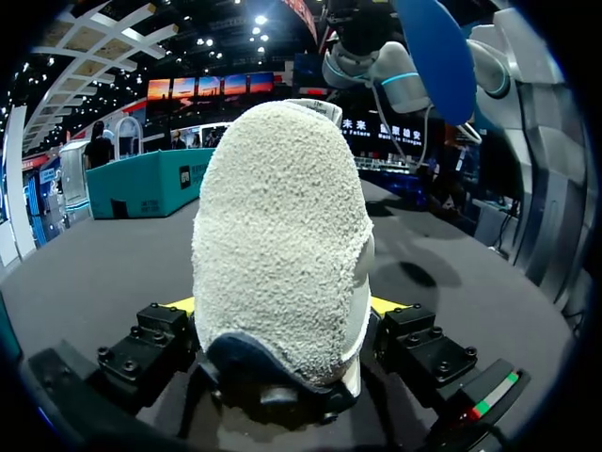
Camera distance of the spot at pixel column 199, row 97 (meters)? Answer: 3.671 meters.
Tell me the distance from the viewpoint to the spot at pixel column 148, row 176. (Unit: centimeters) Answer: 32.4 centimeters.
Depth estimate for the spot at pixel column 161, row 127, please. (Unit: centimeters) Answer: 373.2 centimeters.
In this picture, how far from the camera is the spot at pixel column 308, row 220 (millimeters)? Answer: 55 millimeters.
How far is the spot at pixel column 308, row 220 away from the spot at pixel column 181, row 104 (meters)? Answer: 5.416 meters.
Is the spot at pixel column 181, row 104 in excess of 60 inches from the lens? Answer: Yep.
